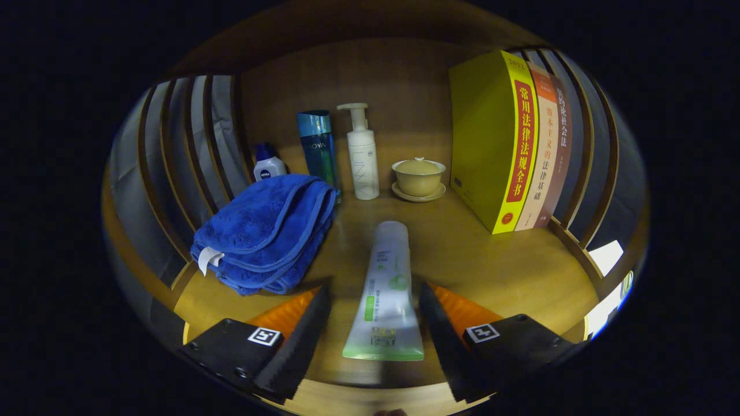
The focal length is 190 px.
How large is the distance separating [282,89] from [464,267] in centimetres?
41.9

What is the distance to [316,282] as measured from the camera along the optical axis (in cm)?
17.4

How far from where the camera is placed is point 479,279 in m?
0.153

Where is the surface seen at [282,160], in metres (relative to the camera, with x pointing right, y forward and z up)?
(-0.184, 0.327, 0.114)

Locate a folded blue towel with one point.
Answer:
(266, 231)

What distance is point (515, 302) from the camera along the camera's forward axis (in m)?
0.114

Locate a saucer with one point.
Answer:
[418, 198]

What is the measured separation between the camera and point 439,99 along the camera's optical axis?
0.832ft

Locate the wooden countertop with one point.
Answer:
(497, 271)

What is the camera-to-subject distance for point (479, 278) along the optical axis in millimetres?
154

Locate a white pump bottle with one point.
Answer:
(362, 153)

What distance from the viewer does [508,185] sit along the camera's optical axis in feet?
0.559

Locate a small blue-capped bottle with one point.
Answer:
(268,164)

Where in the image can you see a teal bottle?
(318,147)

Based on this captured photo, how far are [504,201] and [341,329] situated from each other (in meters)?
0.230

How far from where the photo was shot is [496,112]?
0.495 ft

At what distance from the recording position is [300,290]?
6.44 inches

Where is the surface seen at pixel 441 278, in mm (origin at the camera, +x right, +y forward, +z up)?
(66, 166, -78)
